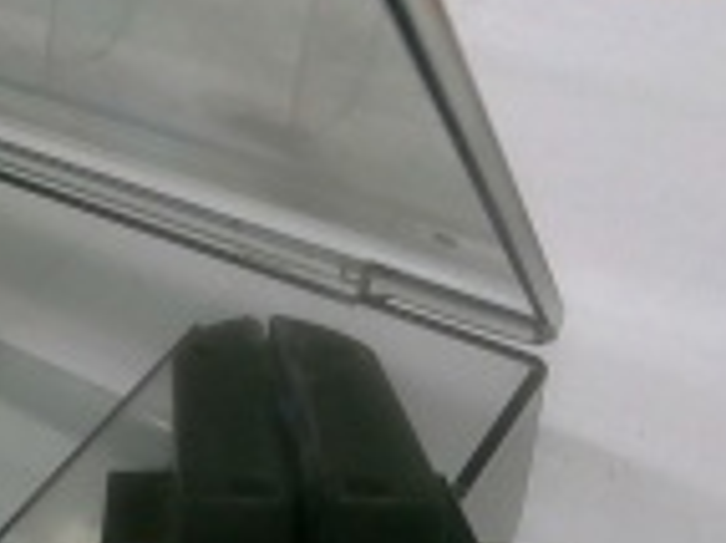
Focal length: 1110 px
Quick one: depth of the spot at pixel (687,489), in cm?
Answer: Approx. 19.5 cm.
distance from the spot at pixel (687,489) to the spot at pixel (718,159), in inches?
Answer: Approx. 3.8 in.
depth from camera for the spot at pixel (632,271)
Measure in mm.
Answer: Approx. 238 mm.
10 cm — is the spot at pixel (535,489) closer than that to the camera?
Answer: No.
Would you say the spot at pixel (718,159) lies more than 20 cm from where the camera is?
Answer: Yes.
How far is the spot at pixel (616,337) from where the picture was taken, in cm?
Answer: Approx. 22.3 cm.
